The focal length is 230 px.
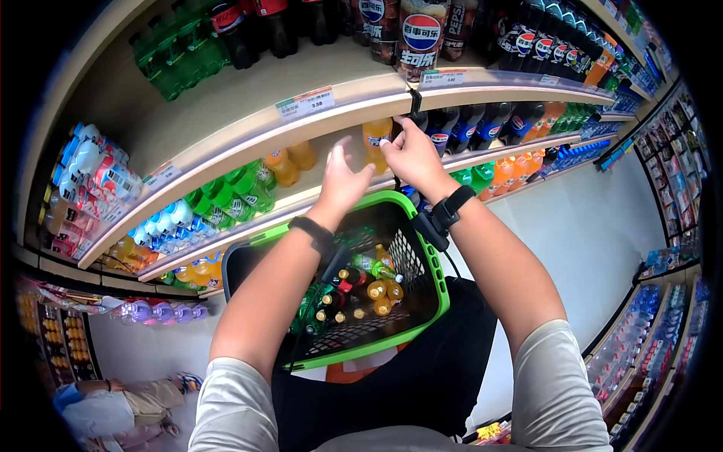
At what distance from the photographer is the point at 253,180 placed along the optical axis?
47.1cm

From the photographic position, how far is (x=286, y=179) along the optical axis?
0.562 meters

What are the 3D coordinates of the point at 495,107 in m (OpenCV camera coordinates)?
(0.322, -0.298, 0.436)

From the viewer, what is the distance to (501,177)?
0.782 metres

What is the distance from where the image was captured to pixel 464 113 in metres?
0.465

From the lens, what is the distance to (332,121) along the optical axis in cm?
31.0

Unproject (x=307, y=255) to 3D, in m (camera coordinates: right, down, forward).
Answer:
(-0.074, 0.034, 0.305)

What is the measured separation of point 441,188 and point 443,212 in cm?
3.2

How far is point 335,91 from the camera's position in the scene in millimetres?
308

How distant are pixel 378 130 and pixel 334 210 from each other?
207mm

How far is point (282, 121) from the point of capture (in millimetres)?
294

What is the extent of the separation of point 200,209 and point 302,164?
0.291 m

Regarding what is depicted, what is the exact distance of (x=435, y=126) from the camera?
0.472 meters

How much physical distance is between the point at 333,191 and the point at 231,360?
0.902 feet

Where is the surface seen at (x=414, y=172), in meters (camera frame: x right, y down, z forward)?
(0.074, -0.081, 0.314)

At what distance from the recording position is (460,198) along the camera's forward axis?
27.6cm

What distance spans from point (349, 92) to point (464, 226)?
25.6 centimetres

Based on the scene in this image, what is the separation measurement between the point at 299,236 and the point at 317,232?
0.084 feet
